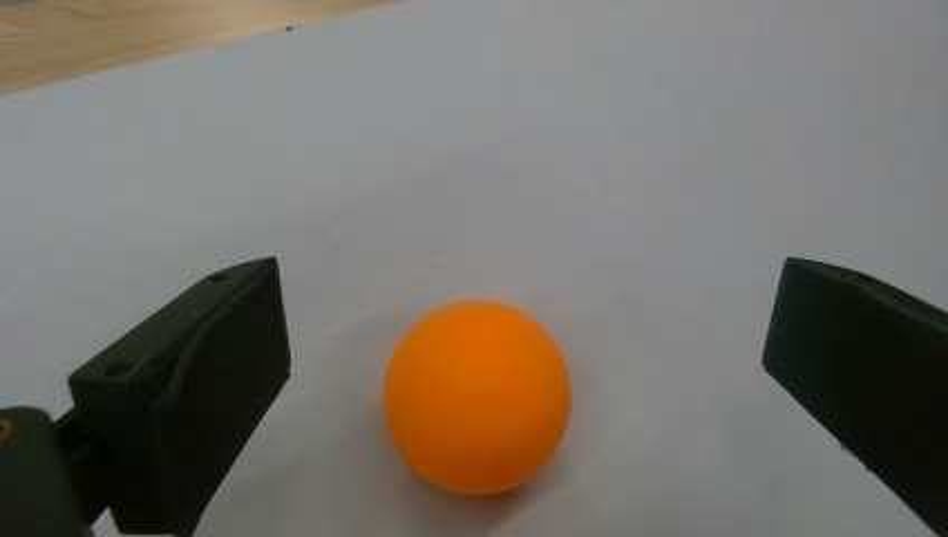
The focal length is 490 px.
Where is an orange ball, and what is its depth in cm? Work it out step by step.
Pixel: (477, 397)
Edges: (477, 300), (477, 495)
Size in the image = 495 - 300 = 195 px
Actual size ≈ 4.0 cm
Distance from the camera = focal length * actual size / size in the image = 490 * 4.0 / 195 = 10.1 cm
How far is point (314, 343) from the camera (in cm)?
13.2
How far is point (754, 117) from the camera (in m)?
0.209
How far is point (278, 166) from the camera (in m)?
0.166
